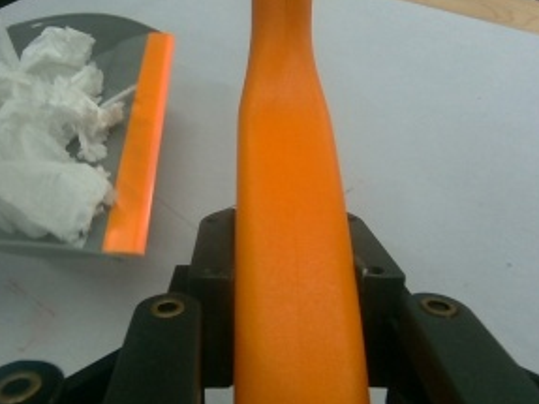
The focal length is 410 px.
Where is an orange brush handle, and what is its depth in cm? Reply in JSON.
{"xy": [301, 397], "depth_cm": 6.6}
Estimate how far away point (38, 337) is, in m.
0.20
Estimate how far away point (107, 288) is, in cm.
21.9
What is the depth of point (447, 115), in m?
0.27
